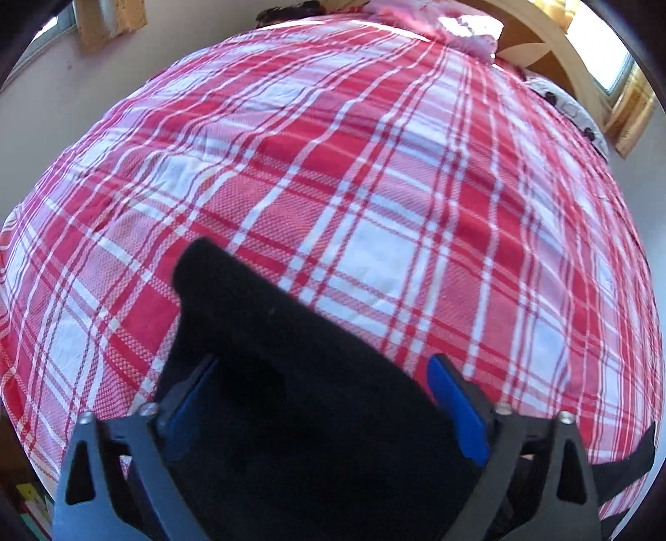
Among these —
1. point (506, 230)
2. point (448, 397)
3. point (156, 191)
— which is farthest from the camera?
point (506, 230)

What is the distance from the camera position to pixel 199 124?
19.1 cm

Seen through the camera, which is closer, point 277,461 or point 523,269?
point 277,461

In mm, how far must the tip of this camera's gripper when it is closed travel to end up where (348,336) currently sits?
15

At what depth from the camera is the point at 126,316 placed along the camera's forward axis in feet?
0.397

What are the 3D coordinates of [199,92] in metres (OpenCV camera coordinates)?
(-0.156, -0.237, 0.219)

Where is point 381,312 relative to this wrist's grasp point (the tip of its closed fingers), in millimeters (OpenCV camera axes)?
(32, -18, 13)

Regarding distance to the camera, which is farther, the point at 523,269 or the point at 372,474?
the point at 523,269

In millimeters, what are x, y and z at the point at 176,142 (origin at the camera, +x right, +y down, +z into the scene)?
(-138, -131, 179)

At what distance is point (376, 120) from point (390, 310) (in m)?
0.190

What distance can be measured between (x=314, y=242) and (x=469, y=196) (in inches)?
5.75

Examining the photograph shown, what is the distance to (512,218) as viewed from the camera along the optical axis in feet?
0.614

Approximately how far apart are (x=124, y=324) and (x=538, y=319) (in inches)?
11.92

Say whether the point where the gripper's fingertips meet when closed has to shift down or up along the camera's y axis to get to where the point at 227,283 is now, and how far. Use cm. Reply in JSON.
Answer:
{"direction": "up", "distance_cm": 3.5}

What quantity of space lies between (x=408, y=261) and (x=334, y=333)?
69 mm

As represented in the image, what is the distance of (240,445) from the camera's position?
10.6cm

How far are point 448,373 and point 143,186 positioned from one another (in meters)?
0.243

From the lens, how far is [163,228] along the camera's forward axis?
0.146m

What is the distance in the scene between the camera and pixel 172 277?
0.133 meters

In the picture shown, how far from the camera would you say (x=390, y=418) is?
112 mm

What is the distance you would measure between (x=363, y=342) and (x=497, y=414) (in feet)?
0.269

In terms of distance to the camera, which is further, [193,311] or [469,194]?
[469,194]

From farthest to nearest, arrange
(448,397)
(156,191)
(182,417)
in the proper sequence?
1. (156,191)
2. (448,397)
3. (182,417)

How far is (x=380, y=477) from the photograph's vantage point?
0.104 m

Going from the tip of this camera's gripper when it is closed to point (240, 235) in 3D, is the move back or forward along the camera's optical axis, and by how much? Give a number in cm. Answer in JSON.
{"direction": "forward", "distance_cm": 2.2}

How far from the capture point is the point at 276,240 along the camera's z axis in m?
0.154

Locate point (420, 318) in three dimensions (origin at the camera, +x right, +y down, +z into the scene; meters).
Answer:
(0.057, 0.021, 0.145)
